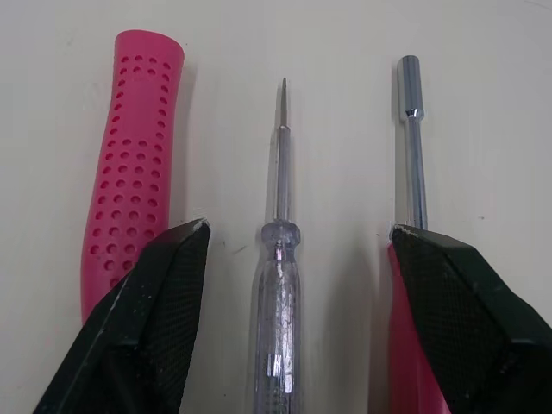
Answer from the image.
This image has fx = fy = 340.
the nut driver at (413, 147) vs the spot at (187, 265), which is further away the nut driver at (413, 147)
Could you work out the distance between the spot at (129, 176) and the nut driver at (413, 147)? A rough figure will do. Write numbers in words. four inches
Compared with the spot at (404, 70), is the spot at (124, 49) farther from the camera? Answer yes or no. no
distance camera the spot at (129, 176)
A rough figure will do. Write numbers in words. four inches
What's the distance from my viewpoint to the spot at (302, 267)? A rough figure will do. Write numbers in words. four inches
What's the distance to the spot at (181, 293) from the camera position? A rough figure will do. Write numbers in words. three inches
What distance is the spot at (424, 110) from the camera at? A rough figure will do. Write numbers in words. six inches
